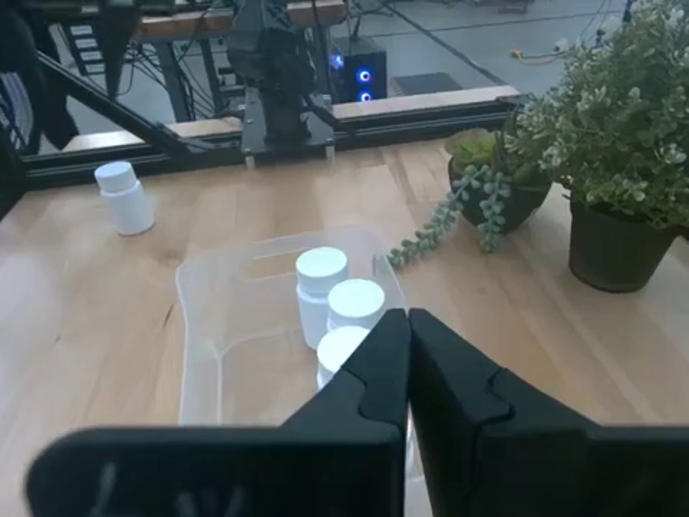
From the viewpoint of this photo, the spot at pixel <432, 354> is 8 cm away.
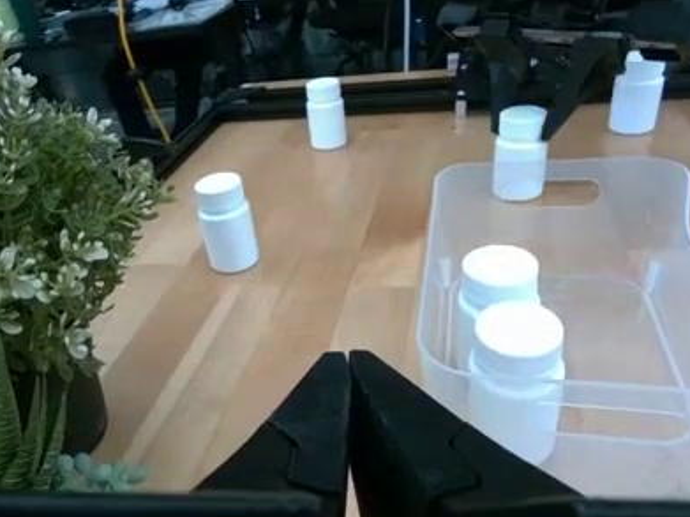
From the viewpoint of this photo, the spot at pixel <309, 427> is 7 cm away.
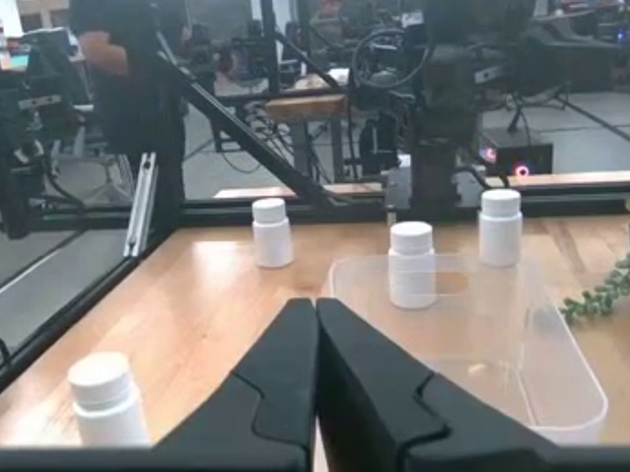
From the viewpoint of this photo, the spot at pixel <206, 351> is 48 cm away.
